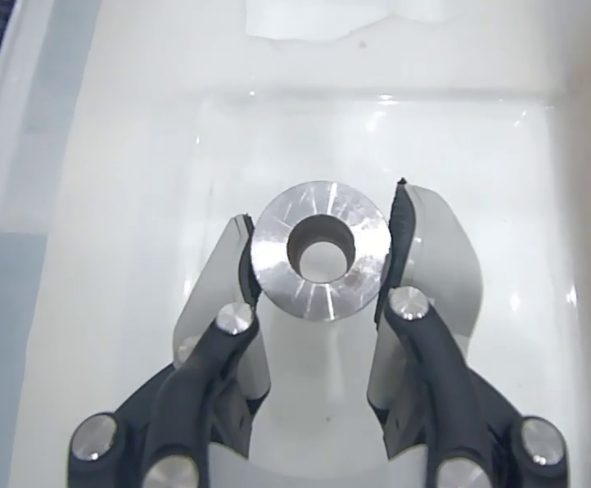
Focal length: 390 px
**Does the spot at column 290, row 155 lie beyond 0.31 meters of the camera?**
no

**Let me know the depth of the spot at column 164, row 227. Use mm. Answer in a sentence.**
From the lens, the spot at column 164, row 227 is about 182 millimeters away.

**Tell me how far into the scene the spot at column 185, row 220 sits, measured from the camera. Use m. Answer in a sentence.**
Seen from the camera, the spot at column 185, row 220 lies at a depth of 0.183 meters.

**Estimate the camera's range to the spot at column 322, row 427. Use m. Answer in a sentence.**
The camera is separated from the spot at column 322, row 427 by 0.160 meters.

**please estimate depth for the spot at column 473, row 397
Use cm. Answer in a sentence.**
Seen from the camera, the spot at column 473, row 397 lies at a depth of 7.1 centimeters.

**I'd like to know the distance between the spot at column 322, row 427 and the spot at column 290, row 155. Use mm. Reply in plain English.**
Straight-line distance, the spot at column 322, row 427 to the spot at column 290, row 155: 118 millimeters.

